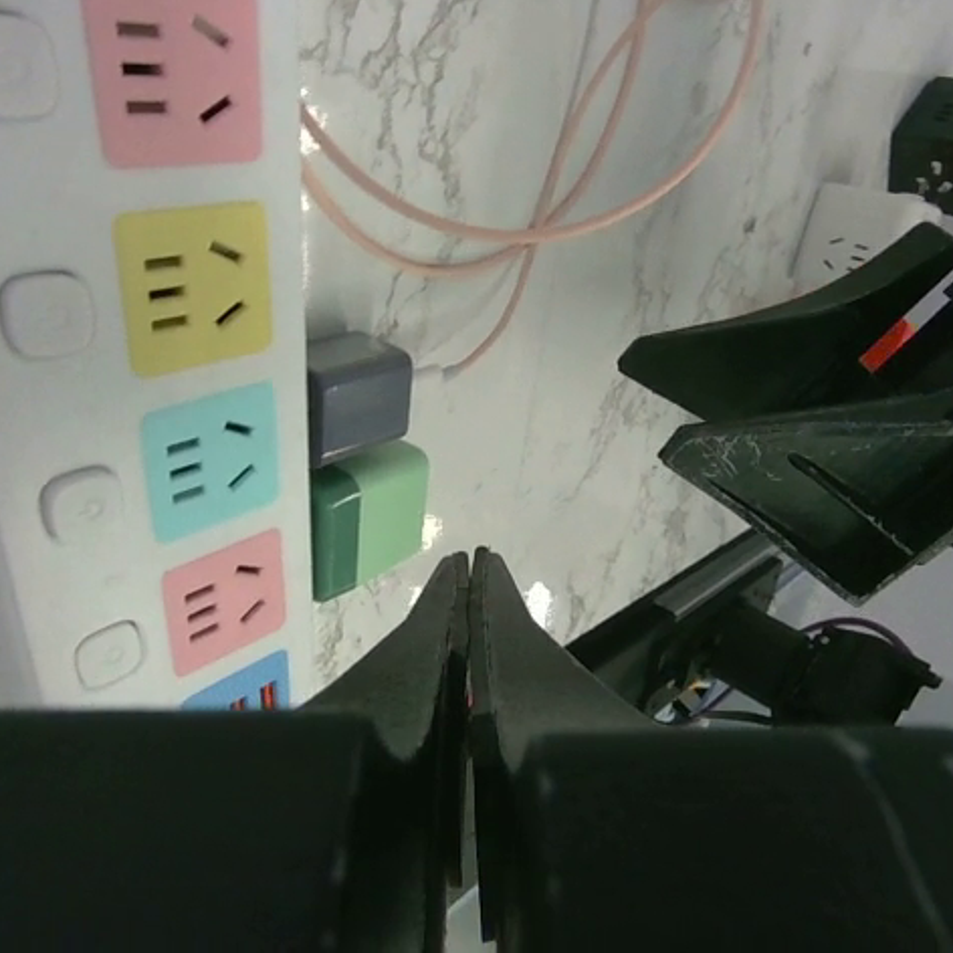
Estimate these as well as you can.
how far is it the socket located at x=208, y=447 to the yellow outlet located at x=194, y=265
No need to be exact.
Roughly 4 cm
Determine the physical width of the socket located at x=208, y=447. No need to be exact.
Roughly 3 cm
Not the length, the width: how wide is the yellow outlet located at x=194, y=265? No need to be exact.
Roughly 3 cm
